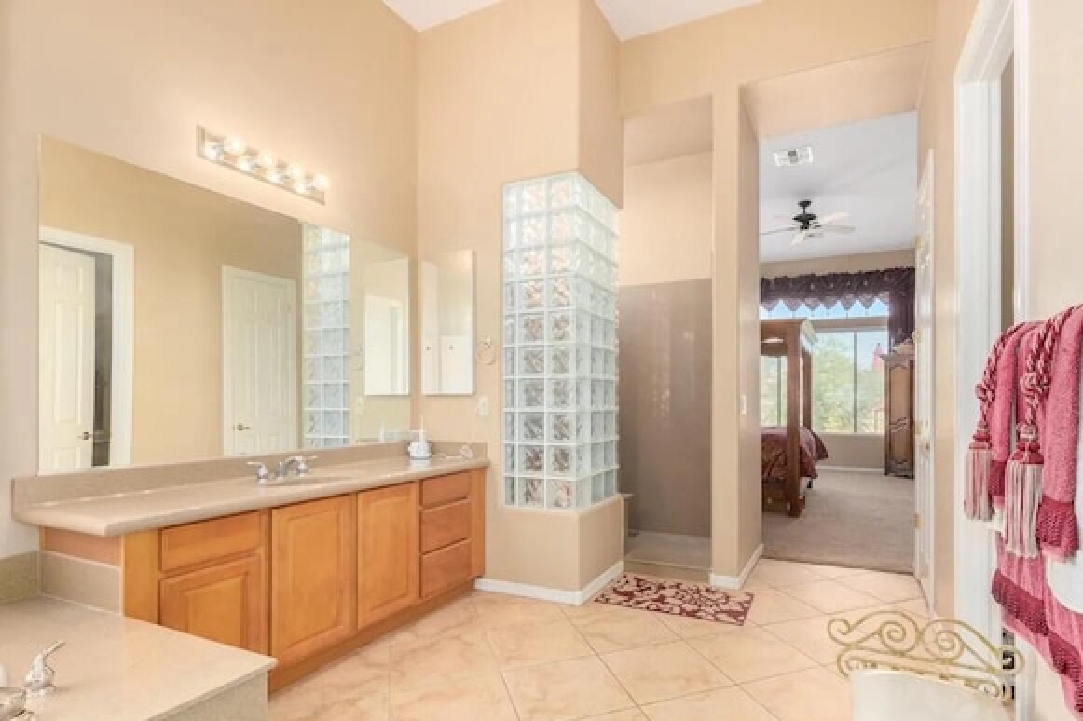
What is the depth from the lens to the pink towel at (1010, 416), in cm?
109.5
